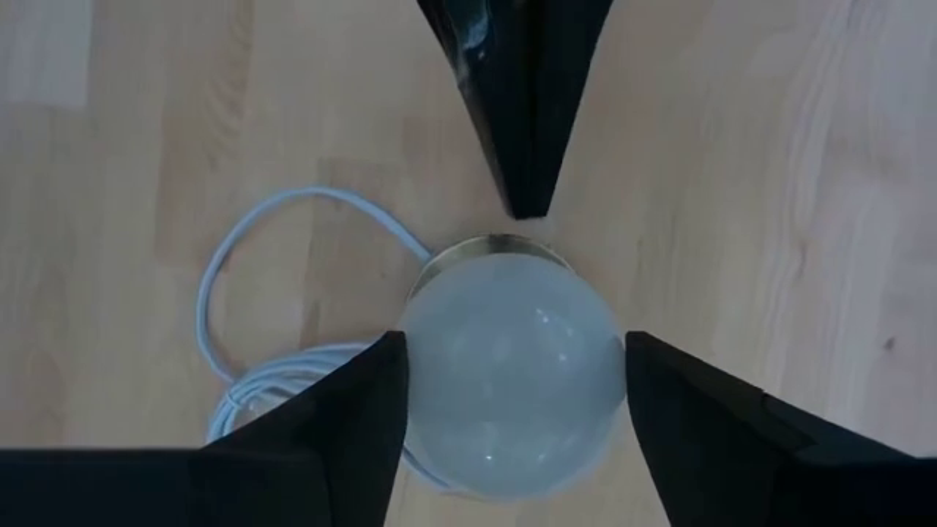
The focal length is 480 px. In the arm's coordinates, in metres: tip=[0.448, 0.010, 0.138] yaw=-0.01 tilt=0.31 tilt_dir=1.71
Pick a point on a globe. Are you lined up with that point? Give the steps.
Globe: pixel (510, 384)
Going straight down, the gripper lands at: (518, 347)
Error right in the image: about -0.002 m
Error up in the image: about -0.006 m
Image right, in the arm's axes = (cos(yaw), sin(yaw)) = (cos(-0.01), sin(-0.01)) = (1.000, -0.010)
Image up, in the arm's axes = (-sin(yaw), cos(yaw)) = (0.010, 1.000)
Move = error right * image right + error up * image up = -0.002 * (1.000, -0.010) + (-0.006) * (0.010, 1.000) = (-0.002, -0.006) m
New position = tip + move = (0.448, 0.010) + (-0.002, -0.006) = (0.446, 0.004) m
Distance to move = sqrt((-0.002)^2 + (-0.006)^2) = 0.006 m
Lined up (within 0.02 m)? 0.006 < 0.02, so yes
